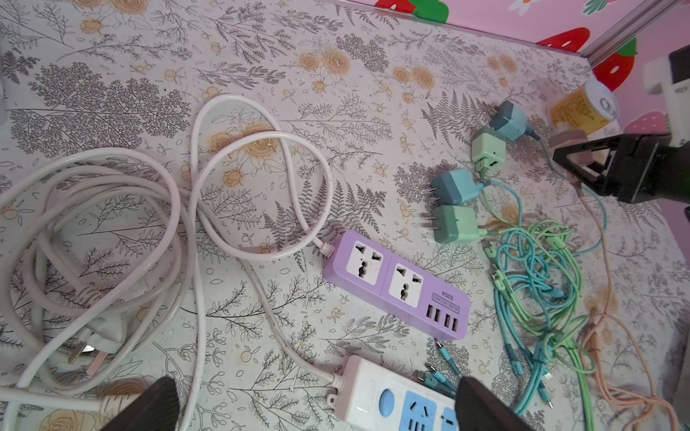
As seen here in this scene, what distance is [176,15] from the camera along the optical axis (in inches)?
13.70

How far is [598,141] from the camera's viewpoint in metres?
0.371

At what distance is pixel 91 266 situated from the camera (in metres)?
0.230

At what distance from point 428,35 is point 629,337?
0.528m

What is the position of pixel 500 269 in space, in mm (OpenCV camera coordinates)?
(195, 65, 387)

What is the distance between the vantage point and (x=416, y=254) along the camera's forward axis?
1.187 feet

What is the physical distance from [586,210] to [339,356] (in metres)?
0.481

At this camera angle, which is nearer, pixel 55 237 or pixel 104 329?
pixel 104 329

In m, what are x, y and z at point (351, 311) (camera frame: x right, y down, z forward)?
(0.005, 0.096, 0.306)

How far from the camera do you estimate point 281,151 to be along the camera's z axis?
13.36 inches

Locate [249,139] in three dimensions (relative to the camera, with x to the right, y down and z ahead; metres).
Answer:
(-0.106, -0.077, 0.313)

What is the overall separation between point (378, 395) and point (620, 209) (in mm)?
557

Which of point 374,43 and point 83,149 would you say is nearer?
point 83,149

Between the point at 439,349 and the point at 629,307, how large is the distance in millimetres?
353

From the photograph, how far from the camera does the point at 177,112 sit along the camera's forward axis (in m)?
0.307

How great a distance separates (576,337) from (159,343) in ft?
1.659

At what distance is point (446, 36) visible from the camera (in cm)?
54.0

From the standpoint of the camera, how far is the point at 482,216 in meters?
0.426

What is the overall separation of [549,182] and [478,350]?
306mm

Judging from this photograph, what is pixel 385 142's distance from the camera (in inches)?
15.90

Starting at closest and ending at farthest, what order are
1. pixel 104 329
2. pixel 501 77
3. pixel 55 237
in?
pixel 104 329 < pixel 55 237 < pixel 501 77

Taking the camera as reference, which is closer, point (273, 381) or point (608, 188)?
point (273, 381)

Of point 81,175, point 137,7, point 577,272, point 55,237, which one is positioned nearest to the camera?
point 55,237
